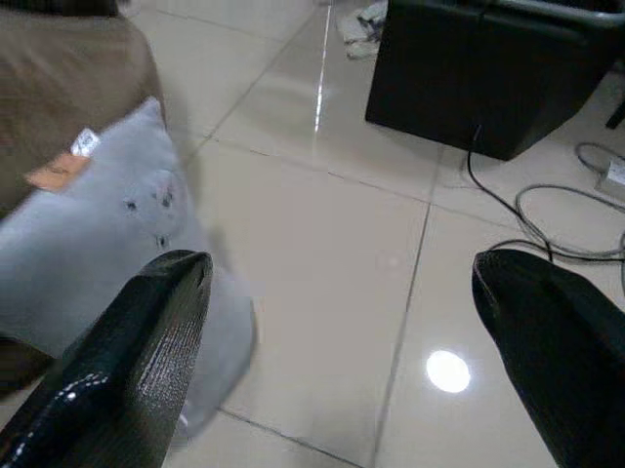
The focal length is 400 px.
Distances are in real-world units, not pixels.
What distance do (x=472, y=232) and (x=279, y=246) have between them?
40.2 centimetres

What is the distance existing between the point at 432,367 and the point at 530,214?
17.24 inches

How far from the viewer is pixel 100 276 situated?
1.184 ft

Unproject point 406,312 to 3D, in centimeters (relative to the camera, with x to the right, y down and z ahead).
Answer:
(17.1, 15.0, 71.9)

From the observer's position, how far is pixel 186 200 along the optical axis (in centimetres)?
46.7

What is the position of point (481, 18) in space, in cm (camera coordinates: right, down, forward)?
(33.5, -41.8, 78.0)

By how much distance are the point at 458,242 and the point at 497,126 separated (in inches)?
12.04

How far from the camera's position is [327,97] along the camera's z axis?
1089 mm

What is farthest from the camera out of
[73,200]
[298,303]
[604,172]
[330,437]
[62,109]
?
[604,172]

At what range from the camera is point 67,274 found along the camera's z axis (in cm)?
34.1

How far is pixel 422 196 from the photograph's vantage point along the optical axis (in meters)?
0.882

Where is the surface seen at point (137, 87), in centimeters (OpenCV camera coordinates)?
(-22.8, -18.6, 51.6)

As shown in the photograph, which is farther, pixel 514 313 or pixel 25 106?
pixel 25 106

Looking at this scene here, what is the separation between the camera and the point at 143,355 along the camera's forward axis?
0.062 m

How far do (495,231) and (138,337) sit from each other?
876 mm

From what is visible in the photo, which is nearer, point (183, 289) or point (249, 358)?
point (183, 289)

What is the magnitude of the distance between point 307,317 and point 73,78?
1.604 feet

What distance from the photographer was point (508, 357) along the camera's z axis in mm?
90

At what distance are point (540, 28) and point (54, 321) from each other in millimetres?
917

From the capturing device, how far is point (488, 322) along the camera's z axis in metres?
0.098

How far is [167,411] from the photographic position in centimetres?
7.4

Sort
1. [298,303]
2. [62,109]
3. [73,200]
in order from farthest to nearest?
[298,303] > [62,109] > [73,200]

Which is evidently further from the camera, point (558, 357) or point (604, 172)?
point (604, 172)
